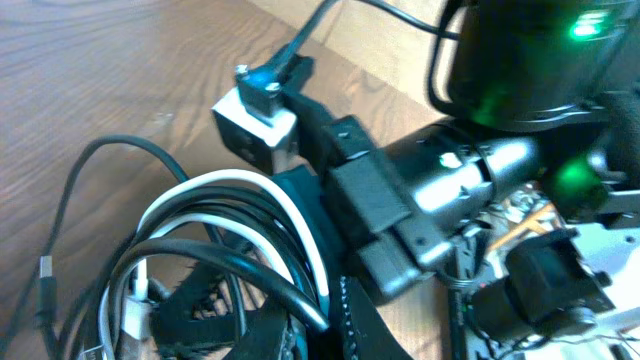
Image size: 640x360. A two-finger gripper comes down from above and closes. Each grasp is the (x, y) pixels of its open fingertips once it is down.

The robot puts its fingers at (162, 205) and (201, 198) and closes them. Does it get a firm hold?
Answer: No

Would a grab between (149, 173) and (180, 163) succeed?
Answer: Yes

